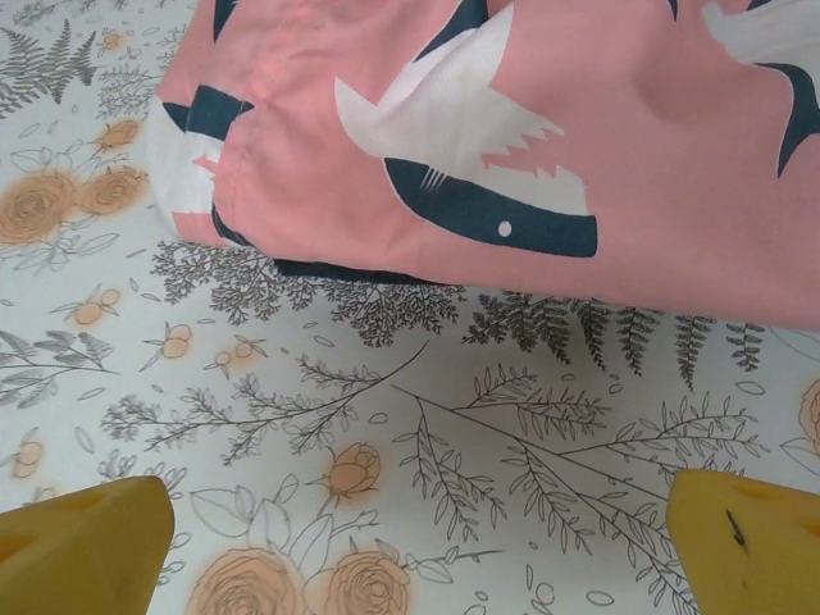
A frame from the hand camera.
how should u move the fingers to reach the coral-pink garment at column 513, row 128 (side, height, depth)
A: left 2.8 cm, down 5.8 cm and forward 8.0 cm
B: left 2.8 cm, up 5.8 cm and forward 8.0 cm
C: right 2.8 cm, up 5.8 cm and forward 8.0 cm
D: right 2.8 cm, down 5.8 cm and forward 8.0 cm
Answer:
C: right 2.8 cm, up 5.8 cm and forward 8.0 cm
